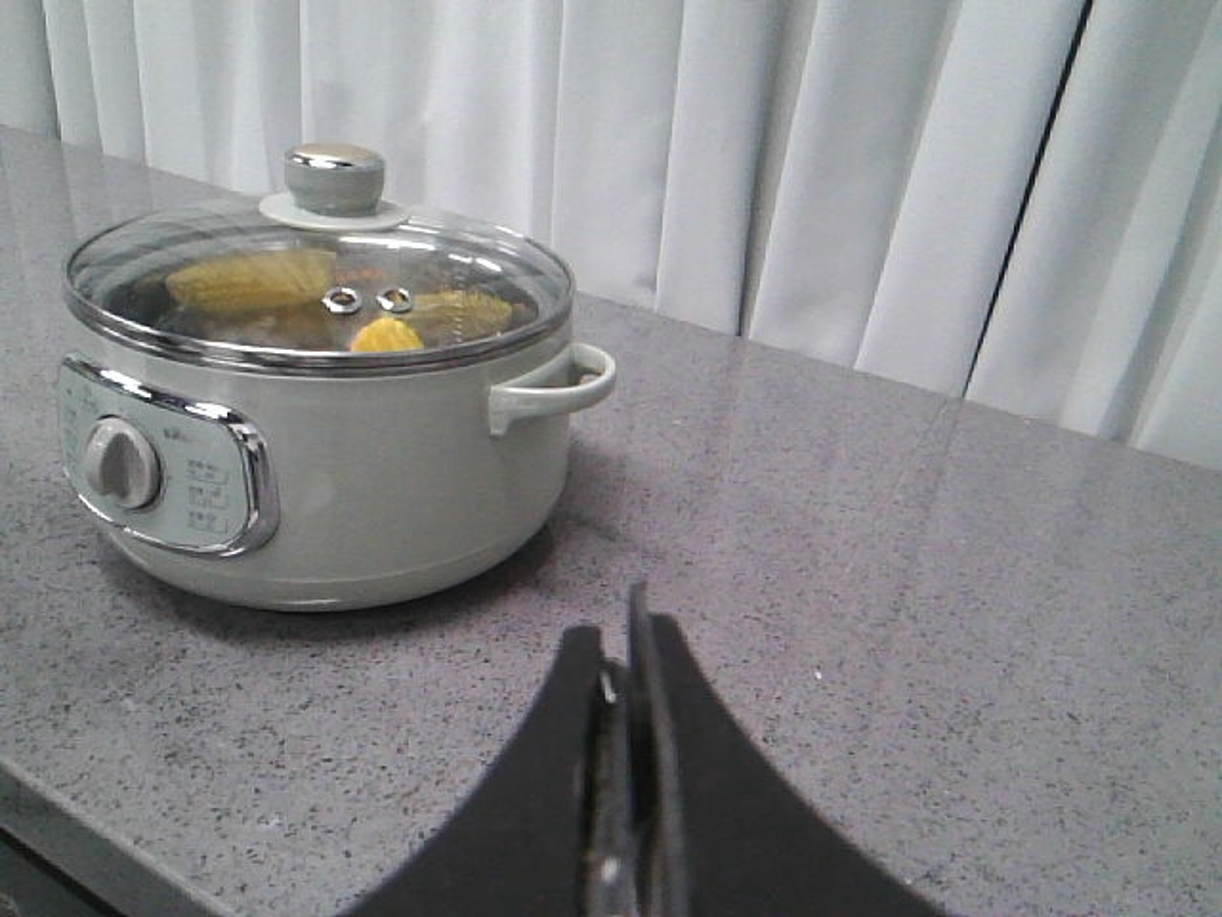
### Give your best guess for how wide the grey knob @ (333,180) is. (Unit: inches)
1.8 in

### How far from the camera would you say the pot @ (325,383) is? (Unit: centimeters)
37.2 cm

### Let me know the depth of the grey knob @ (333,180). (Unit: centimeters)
44.4 cm

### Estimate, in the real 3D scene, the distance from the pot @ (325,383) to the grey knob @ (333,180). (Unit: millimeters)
124 mm

